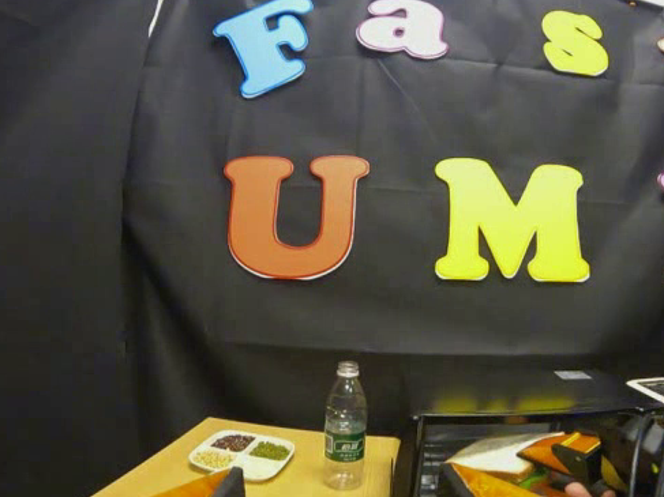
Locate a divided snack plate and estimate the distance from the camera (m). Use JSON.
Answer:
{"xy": [242, 452], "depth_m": 0.586}

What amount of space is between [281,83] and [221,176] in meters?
0.272

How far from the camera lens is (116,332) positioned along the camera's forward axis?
2.576ft

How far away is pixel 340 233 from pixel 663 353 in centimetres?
75.2

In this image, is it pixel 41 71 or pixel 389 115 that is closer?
pixel 41 71

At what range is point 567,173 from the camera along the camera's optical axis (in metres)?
0.811

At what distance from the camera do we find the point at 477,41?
87.5 cm

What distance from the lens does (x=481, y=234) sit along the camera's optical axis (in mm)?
813

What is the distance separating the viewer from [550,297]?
0.768 meters

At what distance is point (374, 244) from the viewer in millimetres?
834

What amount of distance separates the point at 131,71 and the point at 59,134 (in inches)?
9.69

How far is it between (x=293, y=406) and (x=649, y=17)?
148.4 centimetres

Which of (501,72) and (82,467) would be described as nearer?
(82,467)

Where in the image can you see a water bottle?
[344,444]

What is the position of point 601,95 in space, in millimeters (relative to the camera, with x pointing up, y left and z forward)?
(423, -619, 819)

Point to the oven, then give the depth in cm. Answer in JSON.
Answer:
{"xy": [499, 418], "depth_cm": 37.6}

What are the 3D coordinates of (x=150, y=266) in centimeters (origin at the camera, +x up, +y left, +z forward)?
(-3.6, 37.9, 85.4)

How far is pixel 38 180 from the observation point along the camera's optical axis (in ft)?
2.075

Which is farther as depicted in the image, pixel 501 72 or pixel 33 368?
pixel 501 72

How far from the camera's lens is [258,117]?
0.897 metres
